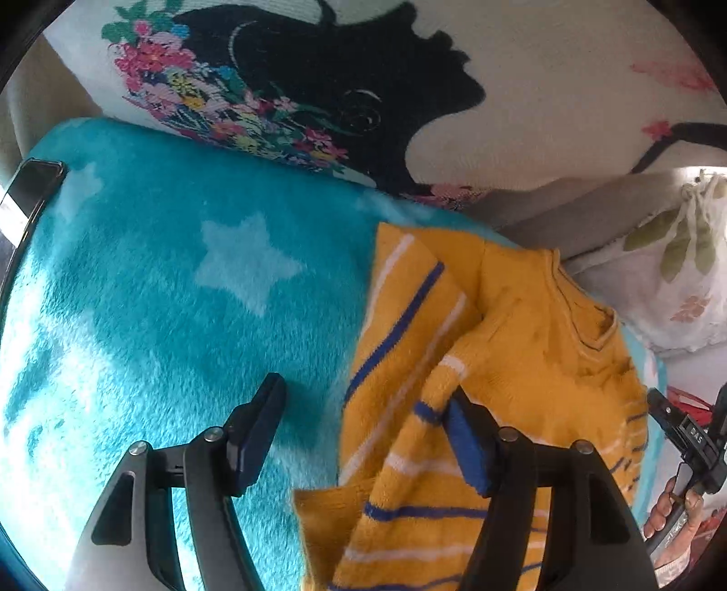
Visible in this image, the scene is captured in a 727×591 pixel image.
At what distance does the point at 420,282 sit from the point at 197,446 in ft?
0.362

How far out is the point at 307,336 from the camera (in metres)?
0.138

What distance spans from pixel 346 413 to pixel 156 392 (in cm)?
9.4

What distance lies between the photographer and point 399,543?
93mm

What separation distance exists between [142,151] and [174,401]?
17.4 cm

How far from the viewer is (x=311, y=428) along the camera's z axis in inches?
4.88

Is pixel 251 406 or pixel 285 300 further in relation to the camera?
pixel 285 300

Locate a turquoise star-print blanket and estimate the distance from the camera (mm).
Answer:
[182,282], 124 mm

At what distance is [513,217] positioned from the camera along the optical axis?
0.780 feet

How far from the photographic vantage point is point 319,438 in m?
0.124

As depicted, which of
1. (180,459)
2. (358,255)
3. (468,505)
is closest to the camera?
(180,459)

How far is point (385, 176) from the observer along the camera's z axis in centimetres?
13.5

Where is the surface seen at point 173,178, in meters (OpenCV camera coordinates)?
(-0.121, -0.081, 0.137)

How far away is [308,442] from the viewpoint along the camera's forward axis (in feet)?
0.398

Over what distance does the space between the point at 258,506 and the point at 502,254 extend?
195mm

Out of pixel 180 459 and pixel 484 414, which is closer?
pixel 180 459

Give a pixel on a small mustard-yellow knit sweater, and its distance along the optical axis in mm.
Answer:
(523, 346), 136 mm

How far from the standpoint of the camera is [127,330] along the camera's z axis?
10.7 cm

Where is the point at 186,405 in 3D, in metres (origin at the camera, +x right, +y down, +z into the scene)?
(-0.083, 0.048, 0.108)
